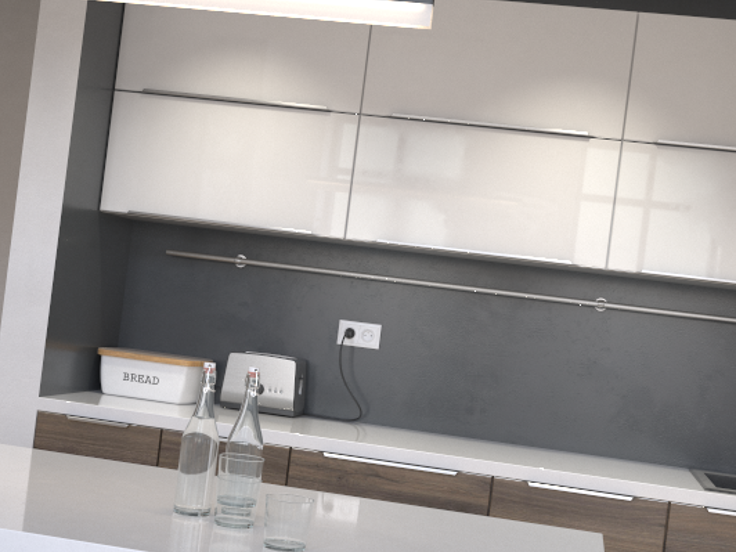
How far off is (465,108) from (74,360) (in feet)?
4.90

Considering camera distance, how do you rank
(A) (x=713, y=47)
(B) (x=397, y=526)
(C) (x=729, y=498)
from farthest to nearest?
(A) (x=713, y=47) > (C) (x=729, y=498) > (B) (x=397, y=526)

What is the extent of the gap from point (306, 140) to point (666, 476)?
1531 mm

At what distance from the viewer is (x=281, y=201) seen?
3.94 meters

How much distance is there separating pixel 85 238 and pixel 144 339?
0.52 m

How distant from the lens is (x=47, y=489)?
2.22 m

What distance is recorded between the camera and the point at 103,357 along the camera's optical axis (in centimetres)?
408

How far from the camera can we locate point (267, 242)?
4265 millimetres

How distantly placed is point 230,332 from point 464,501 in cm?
117

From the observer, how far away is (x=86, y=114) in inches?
152

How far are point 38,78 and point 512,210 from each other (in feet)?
4.97

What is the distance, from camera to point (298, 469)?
360cm

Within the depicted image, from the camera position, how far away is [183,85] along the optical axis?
13.2 ft

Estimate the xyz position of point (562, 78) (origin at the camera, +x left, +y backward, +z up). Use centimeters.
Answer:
(-60, -380, 61)

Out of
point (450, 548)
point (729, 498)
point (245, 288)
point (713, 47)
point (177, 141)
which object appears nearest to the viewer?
point (450, 548)

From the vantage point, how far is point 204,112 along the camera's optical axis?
3.99 m

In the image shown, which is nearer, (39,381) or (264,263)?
(39,381)

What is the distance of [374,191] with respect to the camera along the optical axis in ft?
12.8

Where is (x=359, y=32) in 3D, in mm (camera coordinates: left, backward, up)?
(28, -3919, 771)

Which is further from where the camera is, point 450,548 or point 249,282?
point 249,282

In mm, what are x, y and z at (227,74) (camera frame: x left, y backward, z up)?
(452, -3984, 650)

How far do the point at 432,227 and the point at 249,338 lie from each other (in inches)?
32.5
